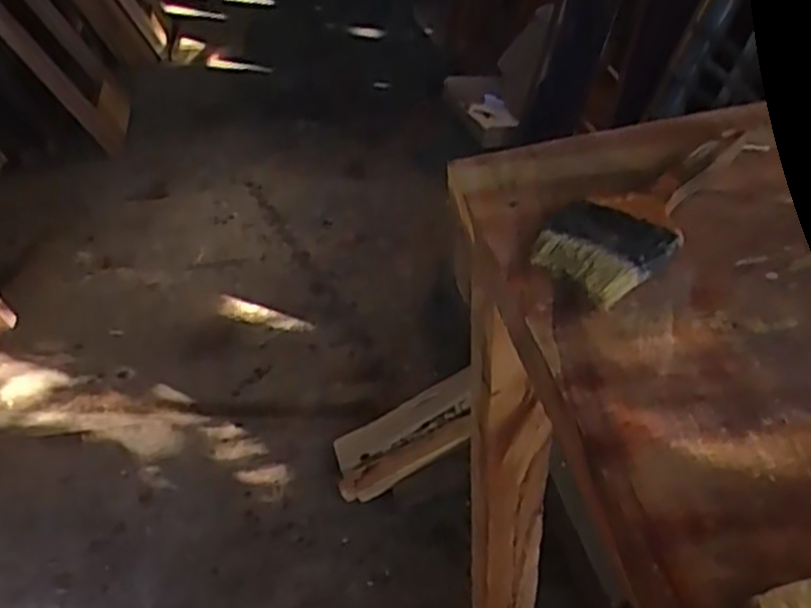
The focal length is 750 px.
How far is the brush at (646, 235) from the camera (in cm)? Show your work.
Edges: (556, 278), (742, 133)
Actual span across the view ~ 12.0 cm
Apparent span = sqrt((742 - 556)**2 + (278 - 133)**2) = 236 px
Depth = focal length * actual span / apparent span = 750 * 12.0 / 236 = 38.1 cm
